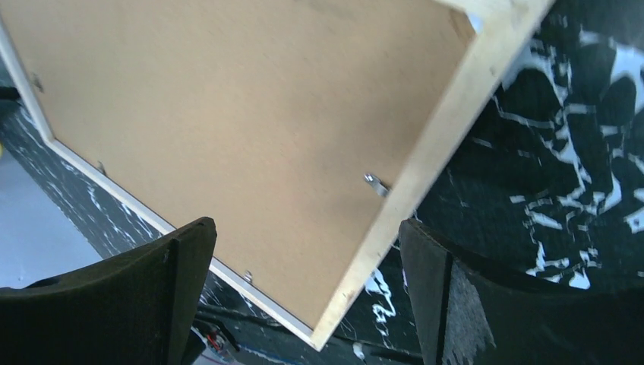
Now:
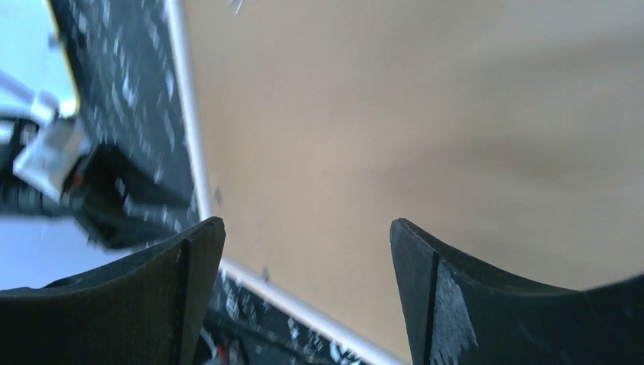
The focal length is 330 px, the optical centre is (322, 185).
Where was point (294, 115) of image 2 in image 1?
[142, 90]
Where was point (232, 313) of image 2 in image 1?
[204, 300]
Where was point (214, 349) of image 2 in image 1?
[204, 338]
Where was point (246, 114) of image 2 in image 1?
[111, 104]
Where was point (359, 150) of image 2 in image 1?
[200, 106]
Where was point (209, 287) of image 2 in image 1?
on the gripper
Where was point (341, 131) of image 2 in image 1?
[178, 91]
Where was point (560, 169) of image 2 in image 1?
[346, 59]
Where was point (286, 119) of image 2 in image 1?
[138, 96]
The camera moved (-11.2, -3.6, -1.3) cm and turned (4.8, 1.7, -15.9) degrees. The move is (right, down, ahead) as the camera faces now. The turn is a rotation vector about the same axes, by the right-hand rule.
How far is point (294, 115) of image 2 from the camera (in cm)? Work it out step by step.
Match in image 1: (142, 90)
Lens distortion: small
Without the rotation = (142, 90) rotated by (-4.8, -1.7, 15.9) degrees = (163, 72)
Disparity in x = 163 - 294 = -131 px
Pixels from centre = 163 - 322 = -159 px
Depth = (focal length · move right - pixels from centre · move ahead) / disparity = (330 · (-11.2) - (-159) · (-1.3)) / (-131) = (-3696 - 206.7) / (-131) = -3902.7 / (-131) = 29.8 cm
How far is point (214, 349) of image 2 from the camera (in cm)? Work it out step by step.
Match in image 1: (204, 338)
Lens distortion: small
Without the rotation = (204, 338) rotated by (-4.8, -1.7, 15.9) degrees = (144, 333)
Disparity in x = 144 - 214 = -70 px
Pixels from centre = 144 - 322 = -178 px
Depth = (focal length · move right - pixels from centre · move ahead) / disparity = (330 · (-11.2) - (-178) · (-1.3)) / (-70) = (-3696 - 231.4) / (-70) = -3927.4 / (-70) = 56.1 cm
